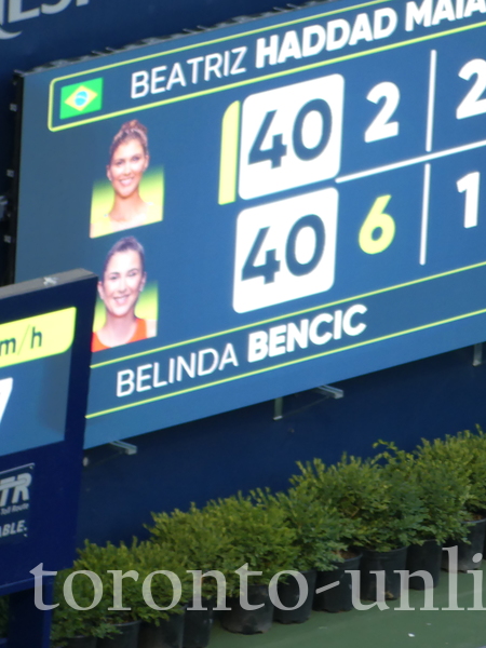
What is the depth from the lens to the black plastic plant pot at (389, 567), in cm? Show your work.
Opposite edges: (387, 551), (387, 600)
Real span parallel to the image plane ≈ 22.1 cm
Span in the image = 600 - 551 = 49 px
Focal length ≈ 3130 px
Distance = focal length × real span / span in the image = 3130 × 22.1 / 49 = 1411.7 cm
